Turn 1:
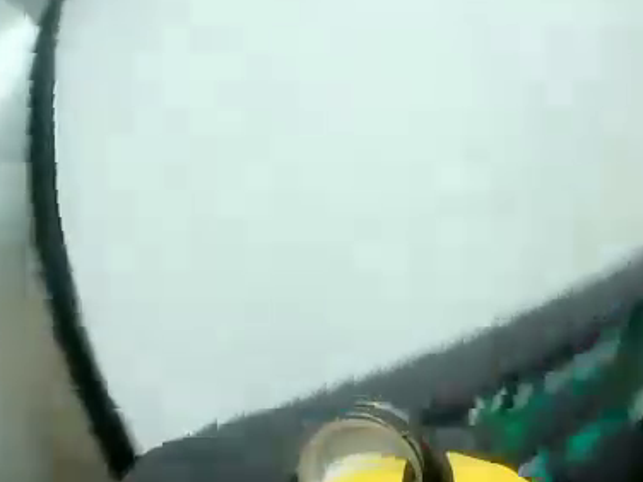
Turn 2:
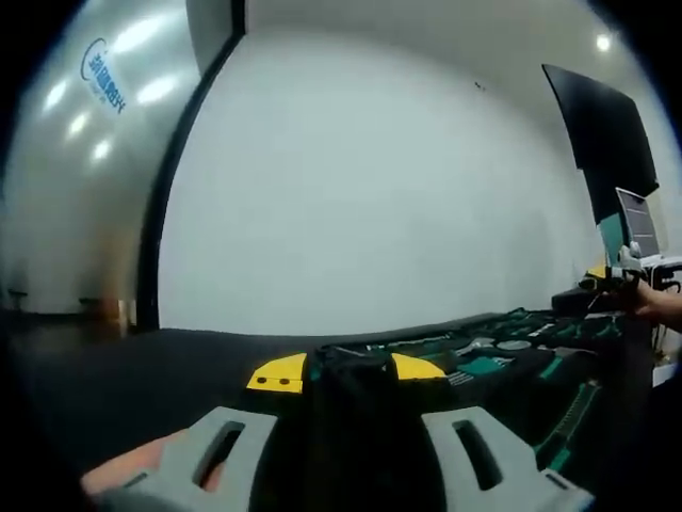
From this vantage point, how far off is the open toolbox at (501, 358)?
Judging by eye, the open toolbox at (501, 358) is 203 mm from the camera.
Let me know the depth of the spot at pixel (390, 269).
The range from the camera to the spot at pixel (390, 269) is 702 mm.
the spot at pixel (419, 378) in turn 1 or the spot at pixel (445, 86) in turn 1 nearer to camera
Of the spot at pixel (419, 378) in turn 1 and the spot at pixel (445, 86) in turn 1, the lower depth value goes to the spot at pixel (419, 378) in turn 1.
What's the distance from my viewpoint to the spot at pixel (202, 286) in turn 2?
The camera is separated from the spot at pixel (202, 286) in turn 2 by 556 mm.
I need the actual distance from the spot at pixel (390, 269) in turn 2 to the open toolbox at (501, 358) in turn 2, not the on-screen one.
Measured in 3D, the distance from the spot at pixel (390, 269) in turn 2 to the open toolbox at (501, 358) in turn 2 is 507 mm.
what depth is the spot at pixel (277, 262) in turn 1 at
The distance from the camera to the spot at pixel (277, 262) in turn 1 is 573 mm.
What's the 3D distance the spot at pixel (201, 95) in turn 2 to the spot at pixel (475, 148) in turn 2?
distance from the spot at pixel (201, 95) in turn 2 to the spot at pixel (475, 148) in turn 2 is roughly 1284 mm
